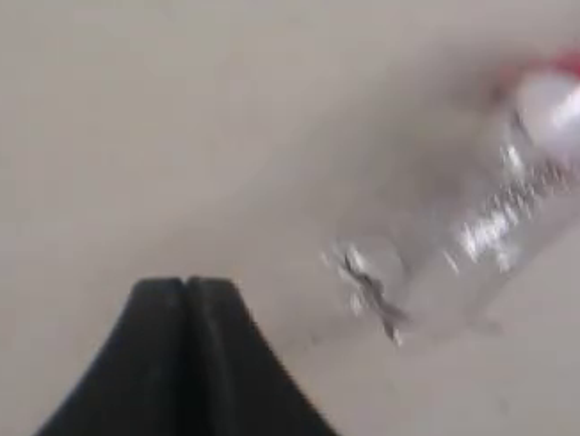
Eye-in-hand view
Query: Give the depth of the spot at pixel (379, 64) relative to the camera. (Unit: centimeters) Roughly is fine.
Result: 39 cm.
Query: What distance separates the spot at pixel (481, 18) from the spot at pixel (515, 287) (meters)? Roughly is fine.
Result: 0.12 m.
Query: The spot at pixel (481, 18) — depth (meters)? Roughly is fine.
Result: 0.41 m.
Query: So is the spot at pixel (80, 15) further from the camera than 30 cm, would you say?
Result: Yes.
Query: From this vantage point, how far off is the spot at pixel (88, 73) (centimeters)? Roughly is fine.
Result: 36 cm.
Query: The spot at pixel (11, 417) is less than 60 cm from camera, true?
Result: Yes.
